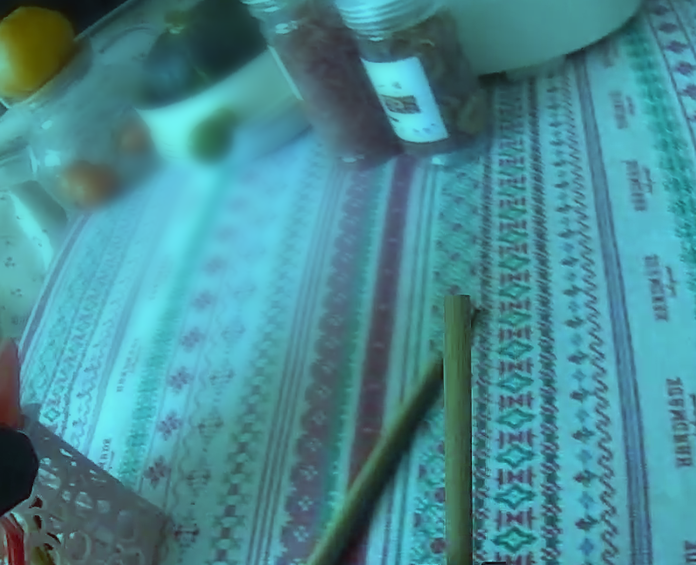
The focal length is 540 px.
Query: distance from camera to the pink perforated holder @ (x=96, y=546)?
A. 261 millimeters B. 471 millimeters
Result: A
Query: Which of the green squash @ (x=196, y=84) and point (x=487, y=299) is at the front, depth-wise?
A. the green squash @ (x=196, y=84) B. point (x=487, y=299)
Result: B
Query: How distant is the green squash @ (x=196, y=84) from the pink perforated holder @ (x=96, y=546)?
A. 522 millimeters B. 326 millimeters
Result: B
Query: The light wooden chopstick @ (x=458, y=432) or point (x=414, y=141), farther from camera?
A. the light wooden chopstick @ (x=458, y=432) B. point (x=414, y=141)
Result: B
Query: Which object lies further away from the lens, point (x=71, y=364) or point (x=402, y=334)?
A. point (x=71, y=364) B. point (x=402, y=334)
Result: A
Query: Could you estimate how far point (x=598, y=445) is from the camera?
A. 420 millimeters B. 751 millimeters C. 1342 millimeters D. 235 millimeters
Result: D
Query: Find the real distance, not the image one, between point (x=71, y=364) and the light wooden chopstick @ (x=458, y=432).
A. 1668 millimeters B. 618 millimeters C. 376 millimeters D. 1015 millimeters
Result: C
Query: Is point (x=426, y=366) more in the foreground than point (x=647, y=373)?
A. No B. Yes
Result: A
